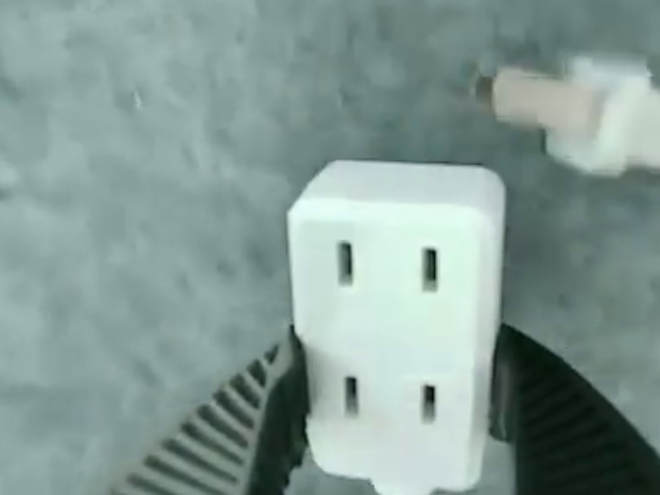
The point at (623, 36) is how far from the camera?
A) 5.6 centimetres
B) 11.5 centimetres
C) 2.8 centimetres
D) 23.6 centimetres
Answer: B)
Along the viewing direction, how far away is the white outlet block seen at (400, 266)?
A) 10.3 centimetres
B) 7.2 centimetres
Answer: A)
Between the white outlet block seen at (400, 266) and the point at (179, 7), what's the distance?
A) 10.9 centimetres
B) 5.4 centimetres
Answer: B)
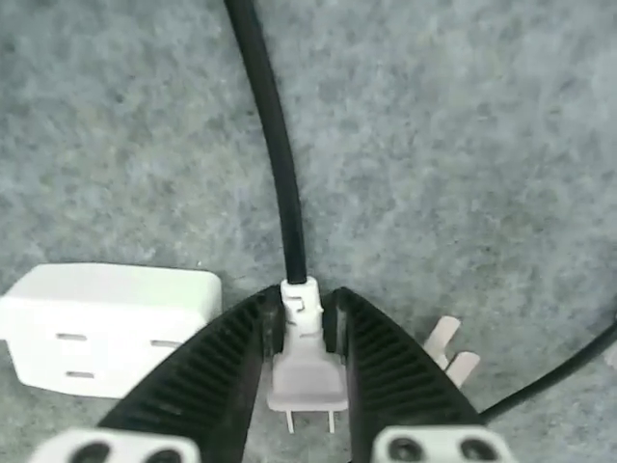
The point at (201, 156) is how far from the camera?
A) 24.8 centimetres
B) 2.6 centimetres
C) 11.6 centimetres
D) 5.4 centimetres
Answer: C)
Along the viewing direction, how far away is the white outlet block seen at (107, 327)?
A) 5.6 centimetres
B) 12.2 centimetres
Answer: B)
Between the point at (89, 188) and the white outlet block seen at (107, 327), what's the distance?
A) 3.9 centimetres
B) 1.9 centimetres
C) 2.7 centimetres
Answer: A)
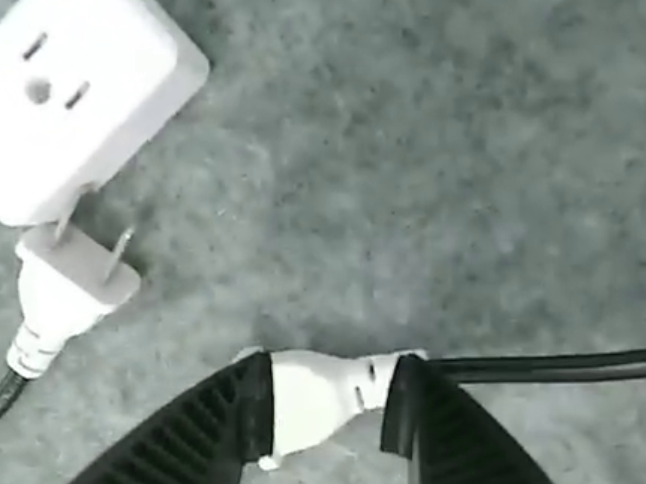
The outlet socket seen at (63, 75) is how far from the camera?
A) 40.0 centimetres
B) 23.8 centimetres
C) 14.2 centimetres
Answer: C)
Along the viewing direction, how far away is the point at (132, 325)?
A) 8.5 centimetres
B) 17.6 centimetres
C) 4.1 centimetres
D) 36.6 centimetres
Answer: B)
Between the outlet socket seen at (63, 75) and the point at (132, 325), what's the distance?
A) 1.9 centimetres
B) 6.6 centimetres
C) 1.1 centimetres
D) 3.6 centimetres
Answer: B)
